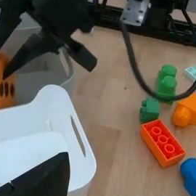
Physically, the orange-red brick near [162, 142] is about 7 centimetres in length.
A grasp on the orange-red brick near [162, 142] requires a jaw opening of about 4 centimetres.
